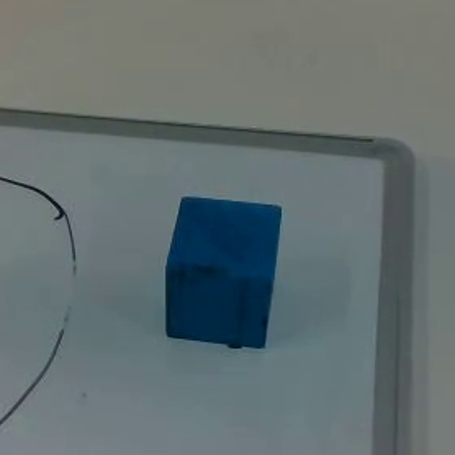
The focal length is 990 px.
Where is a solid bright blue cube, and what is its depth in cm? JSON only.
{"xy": [225, 241], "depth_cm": 46.4}
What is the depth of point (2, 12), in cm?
69.6
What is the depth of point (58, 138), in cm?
59.7
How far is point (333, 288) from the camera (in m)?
0.515
